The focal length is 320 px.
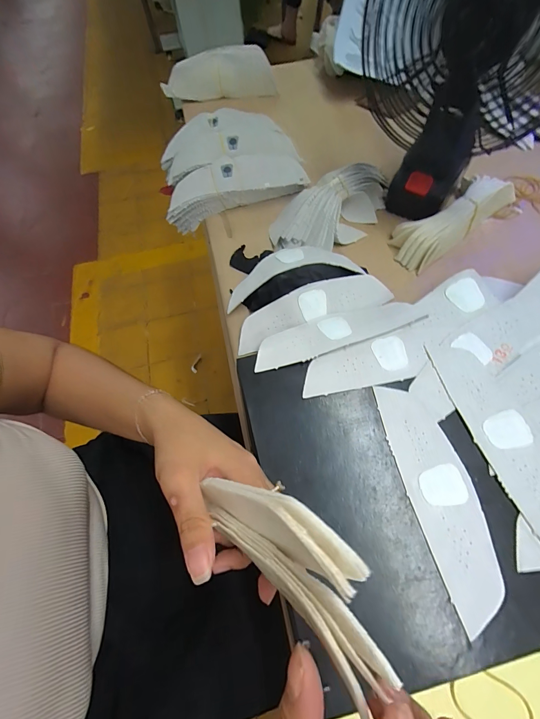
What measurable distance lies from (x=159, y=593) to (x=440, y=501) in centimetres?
30.2

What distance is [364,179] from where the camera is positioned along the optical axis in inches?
17.65

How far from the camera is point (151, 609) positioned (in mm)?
336

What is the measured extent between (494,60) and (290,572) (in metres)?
0.507

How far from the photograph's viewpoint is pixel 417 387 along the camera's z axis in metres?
0.330

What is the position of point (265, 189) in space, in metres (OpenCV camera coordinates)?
(-0.007, -0.247, 0.471)

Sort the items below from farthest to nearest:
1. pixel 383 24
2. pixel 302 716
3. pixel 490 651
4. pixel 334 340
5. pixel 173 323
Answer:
pixel 173 323 > pixel 383 24 > pixel 334 340 > pixel 490 651 > pixel 302 716

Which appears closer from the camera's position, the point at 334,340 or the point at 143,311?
the point at 334,340

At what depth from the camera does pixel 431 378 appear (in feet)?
1.093

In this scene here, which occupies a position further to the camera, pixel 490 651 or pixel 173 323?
pixel 173 323

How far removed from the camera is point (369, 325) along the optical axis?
0.364 metres

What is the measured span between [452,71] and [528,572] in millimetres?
483

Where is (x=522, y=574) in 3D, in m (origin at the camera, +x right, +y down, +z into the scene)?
(0.200, 0.170, 0.256)

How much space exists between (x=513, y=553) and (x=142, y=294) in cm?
145.5

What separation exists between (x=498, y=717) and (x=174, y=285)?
1.391 meters

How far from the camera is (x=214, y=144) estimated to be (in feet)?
1.562

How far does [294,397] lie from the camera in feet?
1.105

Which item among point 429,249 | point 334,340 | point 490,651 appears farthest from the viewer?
point 429,249

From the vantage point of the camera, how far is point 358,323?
0.368 metres

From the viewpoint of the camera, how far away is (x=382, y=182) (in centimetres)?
46.9

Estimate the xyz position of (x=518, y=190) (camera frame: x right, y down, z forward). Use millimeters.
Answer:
(362, -247, 471)

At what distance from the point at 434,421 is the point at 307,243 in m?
0.267
